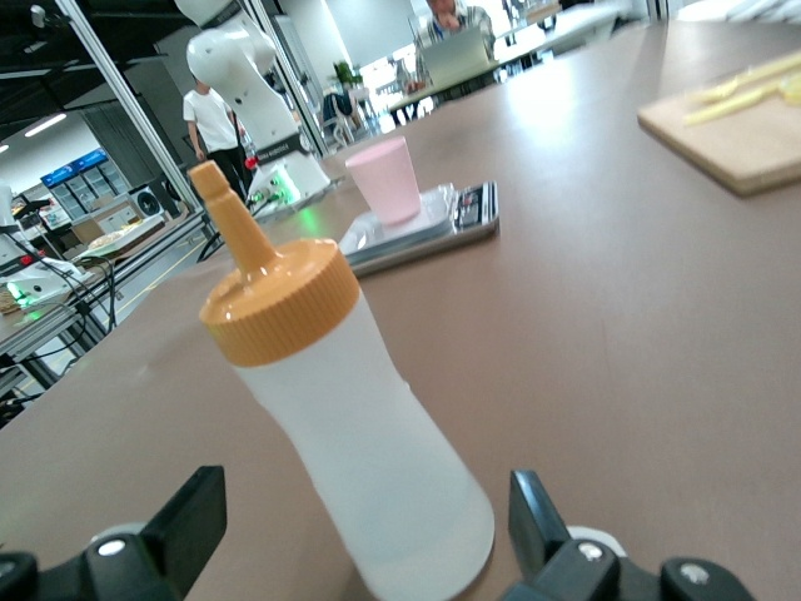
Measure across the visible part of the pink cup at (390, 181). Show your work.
Real size ≈ 6.2 cm
Edge pixels: (362, 191), (413, 174)
Size in the image = √((413 − 362)² + (191 − 174)²) = 54 px
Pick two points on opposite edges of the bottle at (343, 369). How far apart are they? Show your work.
Real size ≈ 4.5 cm
Edge pixels: (272, 414), (383, 344)
Size in the image = √((383 − 272)² + (414 − 344)²) = 131 px
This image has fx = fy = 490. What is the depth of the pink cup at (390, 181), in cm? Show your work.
Depth = focal length × real size / size in the image = 490 × 6.2 / 54 = 56.3 cm
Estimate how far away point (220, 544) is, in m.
0.291
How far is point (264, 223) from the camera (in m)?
1.138
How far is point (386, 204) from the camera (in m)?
0.562
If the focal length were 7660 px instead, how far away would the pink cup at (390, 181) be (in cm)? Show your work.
Depth = focal length × real size / size in the image = 7660 × 6.2 / 54 = 879.5 cm
